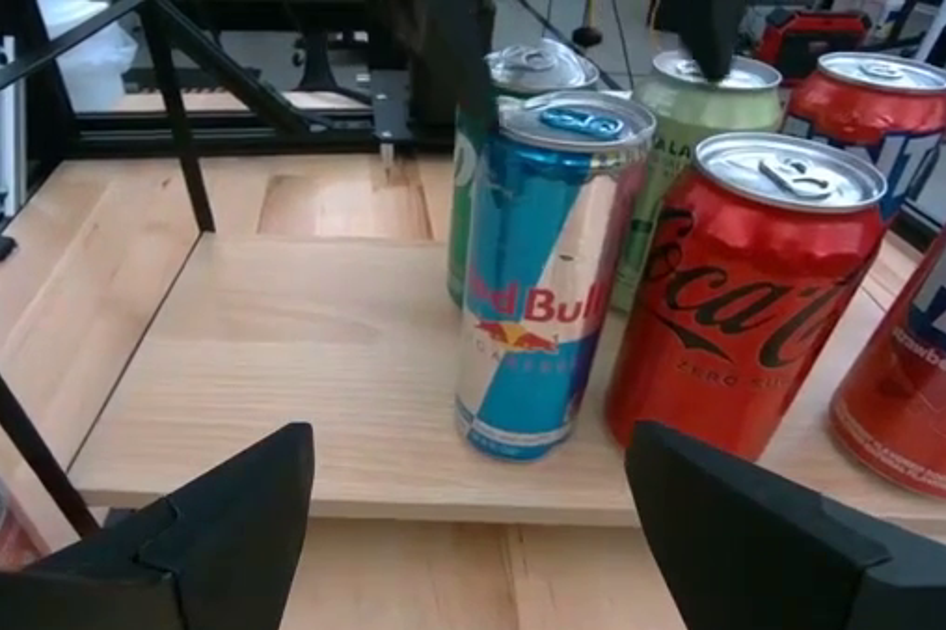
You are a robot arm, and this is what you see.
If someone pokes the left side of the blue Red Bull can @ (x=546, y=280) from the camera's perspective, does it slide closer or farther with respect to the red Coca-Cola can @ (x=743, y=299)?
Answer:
closer
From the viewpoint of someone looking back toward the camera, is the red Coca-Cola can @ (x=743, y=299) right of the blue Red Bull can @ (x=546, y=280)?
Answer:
no
